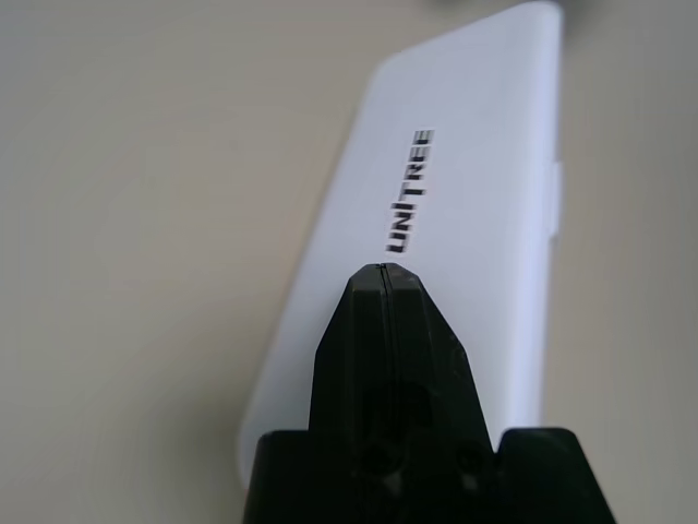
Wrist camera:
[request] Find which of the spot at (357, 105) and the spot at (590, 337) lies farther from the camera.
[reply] That would be the spot at (357, 105).
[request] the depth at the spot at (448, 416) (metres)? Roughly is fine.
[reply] Approximately 0.07 m.
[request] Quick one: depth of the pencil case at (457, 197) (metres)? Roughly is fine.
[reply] About 0.14 m from the camera.
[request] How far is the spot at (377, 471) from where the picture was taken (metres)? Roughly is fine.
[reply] The camera is 0.06 m from the spot at (377, 471).
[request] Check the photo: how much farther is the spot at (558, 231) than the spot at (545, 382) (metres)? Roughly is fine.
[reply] by 0.03 m
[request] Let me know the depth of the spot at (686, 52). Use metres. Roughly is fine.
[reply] That's 0.27 m.
